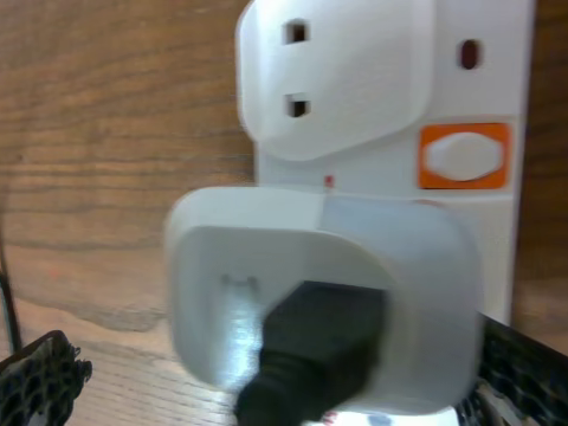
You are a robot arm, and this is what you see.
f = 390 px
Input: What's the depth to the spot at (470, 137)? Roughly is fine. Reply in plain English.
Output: It's 10 cm away.
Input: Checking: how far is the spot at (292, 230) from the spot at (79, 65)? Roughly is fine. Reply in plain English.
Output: The distance is about 14 cm.
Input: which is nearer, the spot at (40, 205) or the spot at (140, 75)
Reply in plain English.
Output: The spot at (140, 75) is in front.
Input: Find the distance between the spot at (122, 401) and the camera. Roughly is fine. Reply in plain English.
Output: 18 cm or so.
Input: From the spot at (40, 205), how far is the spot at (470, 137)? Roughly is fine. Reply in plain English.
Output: I get 18 cm.
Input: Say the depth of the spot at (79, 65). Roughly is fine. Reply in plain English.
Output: Maybe 15 cm.
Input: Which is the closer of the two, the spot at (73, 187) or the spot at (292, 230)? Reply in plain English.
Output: The spot at (292, 230) is closer to the camera.
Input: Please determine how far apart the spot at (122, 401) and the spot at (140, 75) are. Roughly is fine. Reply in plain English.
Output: About 15 cm, straight-line.
